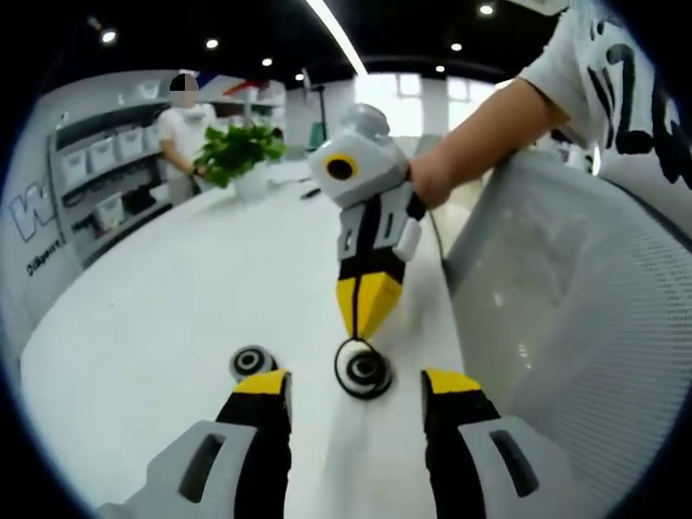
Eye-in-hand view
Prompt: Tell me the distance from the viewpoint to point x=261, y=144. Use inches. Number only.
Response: 26.4

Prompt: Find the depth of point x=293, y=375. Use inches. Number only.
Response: 7.2

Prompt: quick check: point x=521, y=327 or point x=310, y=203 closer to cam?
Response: point x=521, y=327

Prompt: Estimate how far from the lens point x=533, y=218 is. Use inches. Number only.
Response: 7.2

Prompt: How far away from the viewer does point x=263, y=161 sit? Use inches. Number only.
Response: 29.8

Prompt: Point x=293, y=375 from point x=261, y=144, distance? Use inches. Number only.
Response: 29.7

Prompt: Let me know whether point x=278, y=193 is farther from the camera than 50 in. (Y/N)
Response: N.

